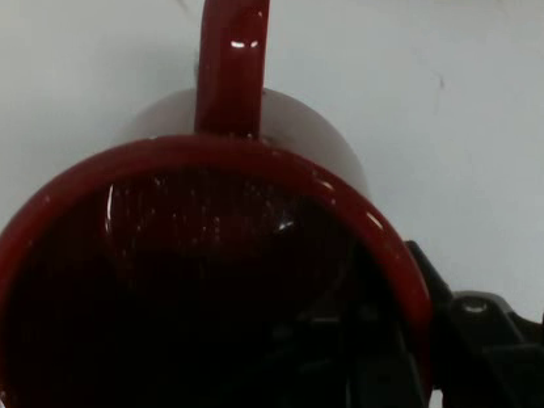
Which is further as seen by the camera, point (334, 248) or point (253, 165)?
point (334, 248)

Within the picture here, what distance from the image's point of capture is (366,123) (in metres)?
0.309

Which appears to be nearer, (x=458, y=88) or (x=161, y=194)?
(x=161, y=194)

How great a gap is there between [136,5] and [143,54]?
20 millimetres

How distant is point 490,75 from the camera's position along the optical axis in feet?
0.988

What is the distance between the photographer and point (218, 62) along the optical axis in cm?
15.8

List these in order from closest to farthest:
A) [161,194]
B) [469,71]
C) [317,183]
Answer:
[317,183], [161,194], [469,71]

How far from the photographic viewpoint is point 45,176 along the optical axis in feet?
1.085

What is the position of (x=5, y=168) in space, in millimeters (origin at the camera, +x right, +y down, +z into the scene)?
(-112, -15, 333)

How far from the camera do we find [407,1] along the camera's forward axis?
30.4cm

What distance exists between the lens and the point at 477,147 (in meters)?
0.303

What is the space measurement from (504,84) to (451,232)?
0.059 meters

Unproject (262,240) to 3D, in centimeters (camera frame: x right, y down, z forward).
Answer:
(-0.3, 1.0, 22.2)

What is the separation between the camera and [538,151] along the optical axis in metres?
0.300

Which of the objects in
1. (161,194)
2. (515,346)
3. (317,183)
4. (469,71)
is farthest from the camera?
(469,71)

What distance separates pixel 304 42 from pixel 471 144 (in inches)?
2.97

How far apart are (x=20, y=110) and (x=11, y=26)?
0.035 meters

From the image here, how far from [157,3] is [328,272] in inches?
5.97

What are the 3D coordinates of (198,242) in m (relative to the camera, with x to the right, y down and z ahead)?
(-0.021, 0.011, 0.222)

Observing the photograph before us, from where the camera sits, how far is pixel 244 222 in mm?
220

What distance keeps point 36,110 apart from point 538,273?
0.692 ft

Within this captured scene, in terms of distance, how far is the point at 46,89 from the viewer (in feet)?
1.079

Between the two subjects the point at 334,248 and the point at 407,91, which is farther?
the point at 407,91
